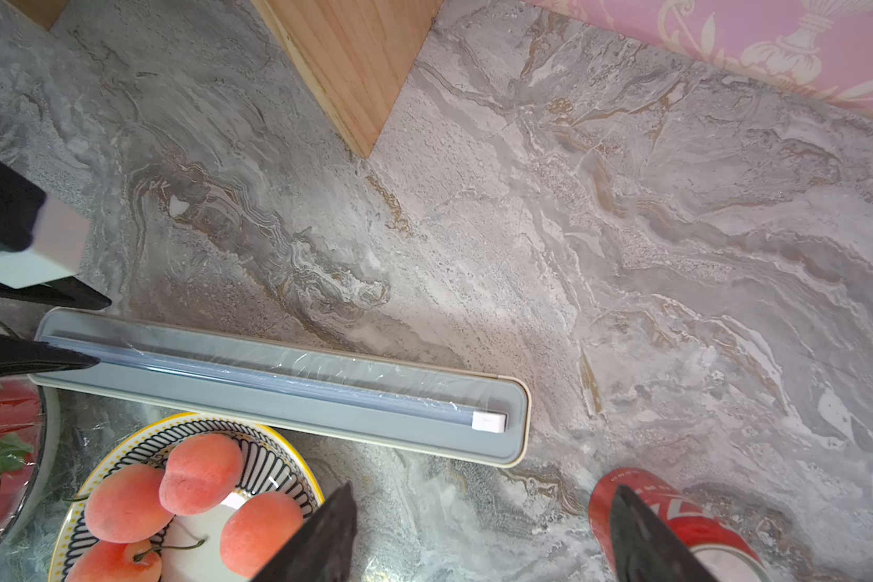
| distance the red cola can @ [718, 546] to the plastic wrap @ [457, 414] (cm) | 14.6 |
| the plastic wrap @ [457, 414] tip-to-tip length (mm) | 302 |
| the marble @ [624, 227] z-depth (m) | 0.308 |
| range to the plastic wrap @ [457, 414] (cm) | 22.7 |
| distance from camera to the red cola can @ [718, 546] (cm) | 16.2 |
